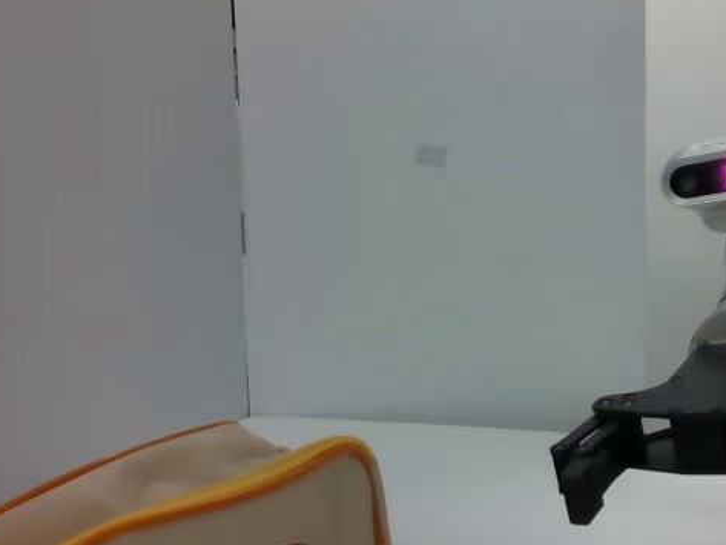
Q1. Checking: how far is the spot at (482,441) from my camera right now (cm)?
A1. 78.6 cm, roughly.

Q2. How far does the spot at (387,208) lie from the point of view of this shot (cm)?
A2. Depth: 85.8 cm.

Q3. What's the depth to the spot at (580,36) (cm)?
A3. It's roughly 79.0 cm from the lens.

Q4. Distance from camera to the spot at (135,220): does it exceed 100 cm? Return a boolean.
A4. false

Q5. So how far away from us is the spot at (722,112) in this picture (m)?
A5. Its depth is about 1.425 m.

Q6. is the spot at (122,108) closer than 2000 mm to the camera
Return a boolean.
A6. true

